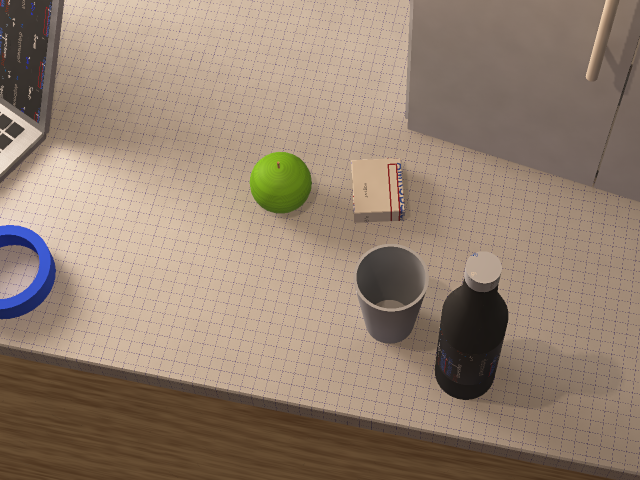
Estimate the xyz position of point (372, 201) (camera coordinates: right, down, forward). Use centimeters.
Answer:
(5.6, -4.1, 127.0)

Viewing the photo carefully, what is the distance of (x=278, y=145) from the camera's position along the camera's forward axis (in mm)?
1333

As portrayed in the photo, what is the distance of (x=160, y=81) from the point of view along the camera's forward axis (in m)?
1.38

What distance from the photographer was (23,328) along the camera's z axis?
1.24m

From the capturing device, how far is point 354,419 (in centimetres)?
118.5

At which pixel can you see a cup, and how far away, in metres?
[390, 288], 1.215 metres

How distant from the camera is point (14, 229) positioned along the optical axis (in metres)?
1.27

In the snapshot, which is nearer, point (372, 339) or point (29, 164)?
point (372, 339)

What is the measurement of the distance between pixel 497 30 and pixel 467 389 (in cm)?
34.5

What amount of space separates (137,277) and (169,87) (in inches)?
9.65

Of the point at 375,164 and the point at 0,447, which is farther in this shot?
the point at 0,447

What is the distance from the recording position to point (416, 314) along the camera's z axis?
1.17 m

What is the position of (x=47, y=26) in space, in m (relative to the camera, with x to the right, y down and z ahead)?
(-0.286, -0.224, 1.255)

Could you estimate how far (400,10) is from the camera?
141.7 cm

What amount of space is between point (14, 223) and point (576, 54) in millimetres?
620

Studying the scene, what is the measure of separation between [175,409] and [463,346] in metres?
1.04

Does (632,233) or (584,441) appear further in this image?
(632,233)

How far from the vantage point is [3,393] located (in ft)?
6.72

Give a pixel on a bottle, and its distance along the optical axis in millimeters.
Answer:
(472, 330), 1050 millimeters
